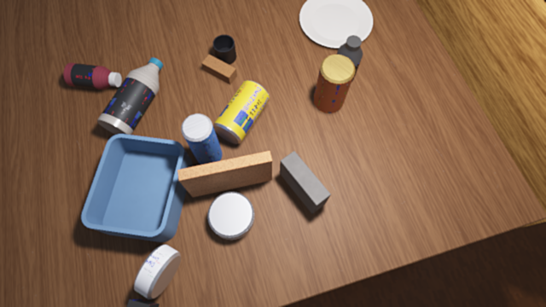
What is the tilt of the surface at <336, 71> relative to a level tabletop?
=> 0 deg
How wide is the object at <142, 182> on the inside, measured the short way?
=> 13.3 cm
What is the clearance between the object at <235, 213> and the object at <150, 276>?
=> 6.7 cm
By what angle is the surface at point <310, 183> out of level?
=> 0 deg
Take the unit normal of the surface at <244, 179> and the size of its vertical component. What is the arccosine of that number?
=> 90 deg
